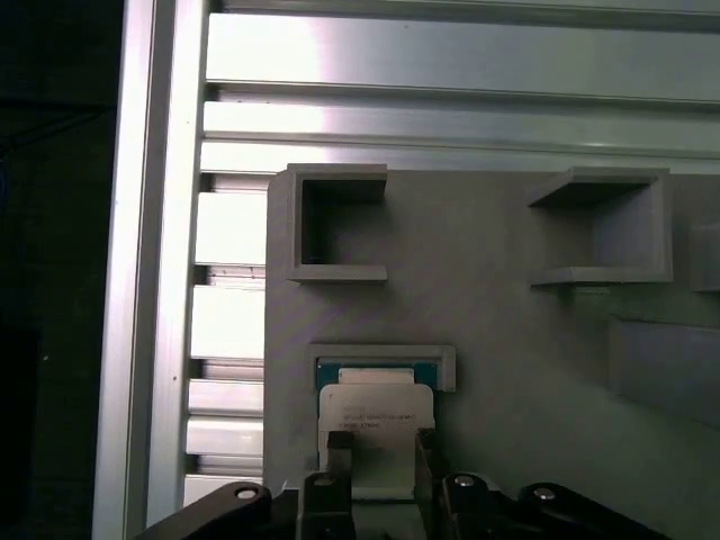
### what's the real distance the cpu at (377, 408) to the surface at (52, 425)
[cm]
Roughly 115.1 cm.

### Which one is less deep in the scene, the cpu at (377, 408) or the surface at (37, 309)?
The cpu at (377, 408).

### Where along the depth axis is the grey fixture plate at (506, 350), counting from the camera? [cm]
Roughly 18.3 cm.

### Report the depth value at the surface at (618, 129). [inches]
Roughly 7.6 in.

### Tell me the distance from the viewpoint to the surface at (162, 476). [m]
Roughly 0.188 m.

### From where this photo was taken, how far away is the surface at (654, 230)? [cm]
Roughly 15.0 cm.

